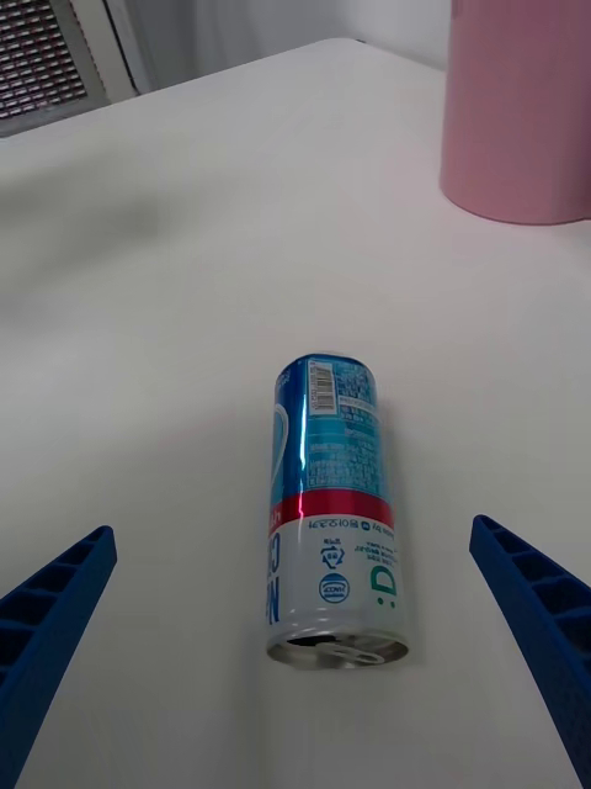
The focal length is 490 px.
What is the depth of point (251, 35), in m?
1.106
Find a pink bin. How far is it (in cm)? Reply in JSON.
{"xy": [517, 107], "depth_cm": 31.8}
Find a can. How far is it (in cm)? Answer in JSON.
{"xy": [333, 562], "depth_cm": 17.1}
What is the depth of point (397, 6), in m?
0.649
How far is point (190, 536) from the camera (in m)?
0.239
